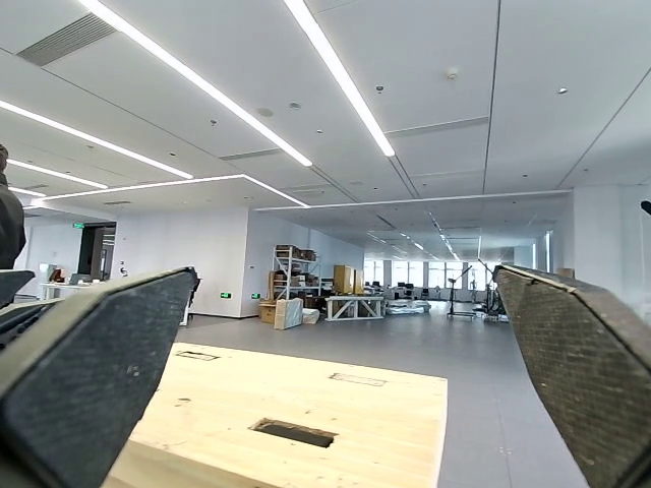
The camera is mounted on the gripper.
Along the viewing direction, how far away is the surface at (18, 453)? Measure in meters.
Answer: 0.046 m
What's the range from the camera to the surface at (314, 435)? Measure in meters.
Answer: 0.432 m
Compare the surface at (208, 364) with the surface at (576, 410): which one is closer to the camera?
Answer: the surface at (576, 410)
